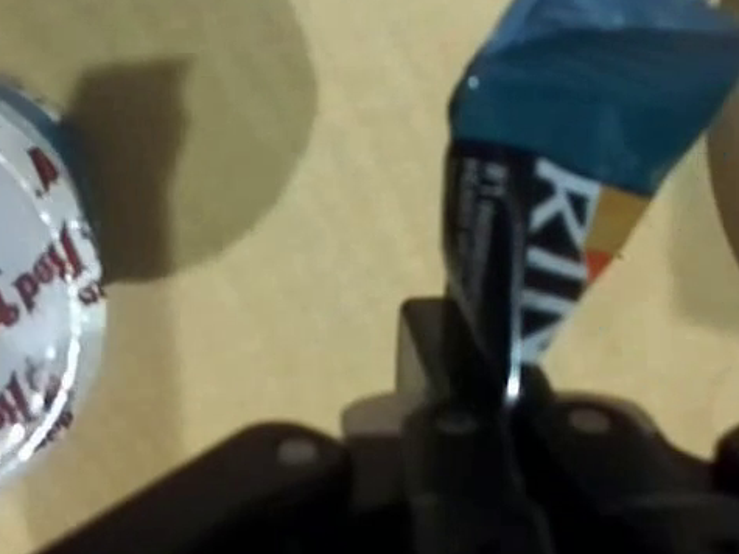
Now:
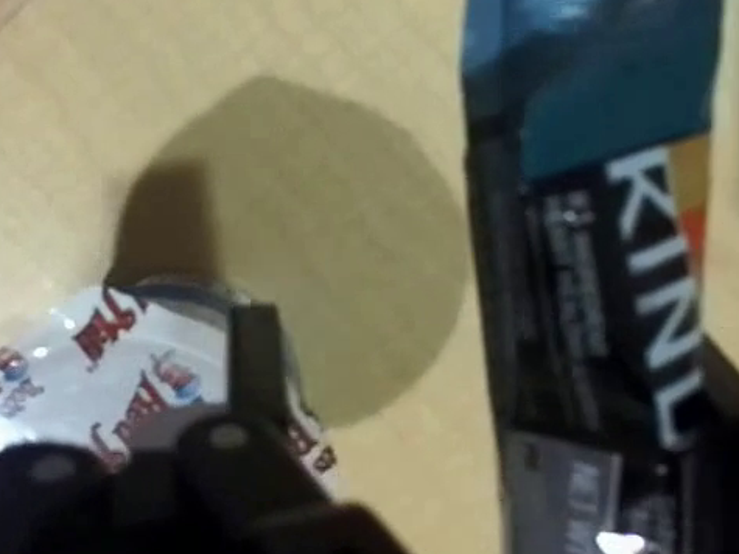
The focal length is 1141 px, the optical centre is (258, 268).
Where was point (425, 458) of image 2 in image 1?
[220, 336]
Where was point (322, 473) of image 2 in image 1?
[89, 307]
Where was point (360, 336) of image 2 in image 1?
[173, 187]
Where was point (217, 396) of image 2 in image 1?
out of view
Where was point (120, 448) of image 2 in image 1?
out of view
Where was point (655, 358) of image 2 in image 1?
moved
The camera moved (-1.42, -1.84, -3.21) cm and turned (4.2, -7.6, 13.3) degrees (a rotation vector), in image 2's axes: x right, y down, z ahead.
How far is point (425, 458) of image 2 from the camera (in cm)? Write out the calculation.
In image 1: (220, 336)
Lens distortion: small
Corrected for the turn = (220, 336) rotated by (-4.2, 7.6, -13.3) degrees = (397, 410)
Disparity in y = 410 - 458 = -48 px
Pixels from centre = 410 - 268 = 142 px
Depth = (focal length × move down - pixels from centre × move ahead) / disparity = (1141 × (-1.84) - 142 × (-3.21)) / (-48) = (-2099.44 - (-455.82)) / (-48) = -1643.62 / (-48) = 34.2 cm
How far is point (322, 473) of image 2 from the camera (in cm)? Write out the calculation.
In image 1: (89, 307)
Lens distortion: small
Corrected for the turn = (89, 307) rotated by (-4.2, 7.6, -13.3) degrees = (263, 410)
Disparity in y = 410 - 473 = -63 px
Pixels from centre = 410 - 268 = 142 px
Depth = (focal length × move down - pixels from centre × move ahead) / disparity = (1141 × (-1.84) - 142 × (-3.21)) / (-63) = (-2099.44 - (-455.82)) / (-63) = -1643.62 / (-63) = 26.1 cm
